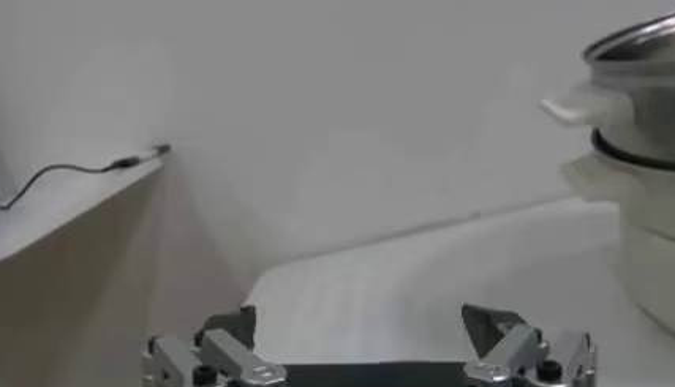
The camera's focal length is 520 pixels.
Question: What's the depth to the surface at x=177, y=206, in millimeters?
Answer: ~789 mm.

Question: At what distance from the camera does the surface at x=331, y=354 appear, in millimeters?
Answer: ~517 mm.

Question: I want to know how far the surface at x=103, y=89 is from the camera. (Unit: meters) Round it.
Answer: ~0.75 m.

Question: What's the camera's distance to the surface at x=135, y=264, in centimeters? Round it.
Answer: ~83 cm.

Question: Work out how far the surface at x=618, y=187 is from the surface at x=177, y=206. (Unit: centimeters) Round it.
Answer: ~61 cm.

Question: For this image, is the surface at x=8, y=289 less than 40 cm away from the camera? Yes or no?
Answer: No.

